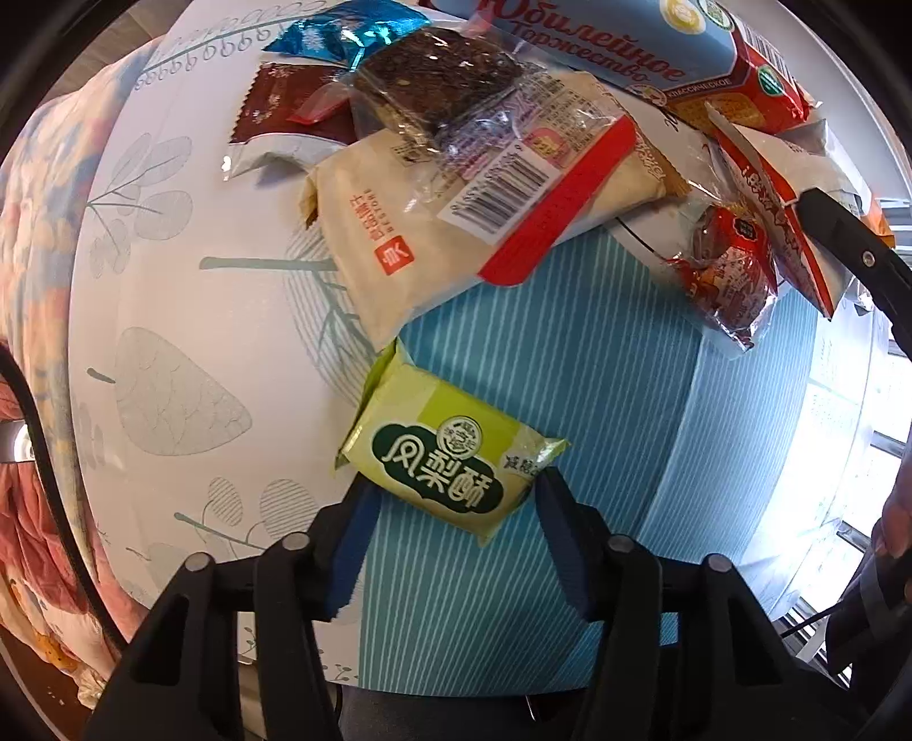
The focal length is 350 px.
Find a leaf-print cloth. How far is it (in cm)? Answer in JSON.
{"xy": [171, 342], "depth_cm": 10.9}
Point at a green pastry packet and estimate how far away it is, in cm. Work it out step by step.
Position in the image: (444, 456)
Edges: (411, 504), (475, 398)
Apparent size = √((475 - 411)² + (504 - 398)²) = 124 px
True size ≈ 3.9 cm
Distance = focal length × true size / apparent size = 350 × 3.9 / 124 = 11.0 cm
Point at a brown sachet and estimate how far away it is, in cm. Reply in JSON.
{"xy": [279, 109], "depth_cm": 8.4}
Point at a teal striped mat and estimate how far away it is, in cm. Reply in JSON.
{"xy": [599, 398], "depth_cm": 12.3}
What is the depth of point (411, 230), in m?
0.090
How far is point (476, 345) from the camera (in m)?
0.116
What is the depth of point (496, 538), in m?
0.133
